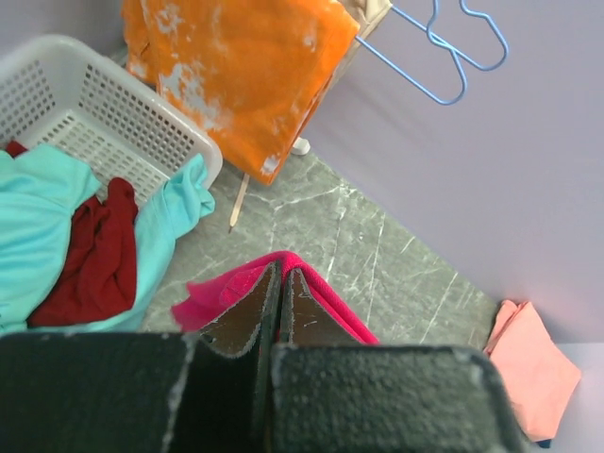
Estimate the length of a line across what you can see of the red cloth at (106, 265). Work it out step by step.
Real size ≈ 7.9 cm
Opposite edges: (69, 249), (135, 278)
Apparent size = √((135 − 69)² + (278 − 249)²) = 72 px
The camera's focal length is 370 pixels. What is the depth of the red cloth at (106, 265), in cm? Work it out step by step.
Depth = focal length × real size ÷ apparent size = 370 × 7.9 ÷ 72 = 40.6 cm
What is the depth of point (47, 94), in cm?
48.4
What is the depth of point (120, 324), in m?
0.398
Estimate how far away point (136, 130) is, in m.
0.527
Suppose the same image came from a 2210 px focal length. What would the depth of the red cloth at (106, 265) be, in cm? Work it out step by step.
Depth = focal length × real size ÷ apparent size = 2210 × 7.9 ÷ 72 = 242.5 cm
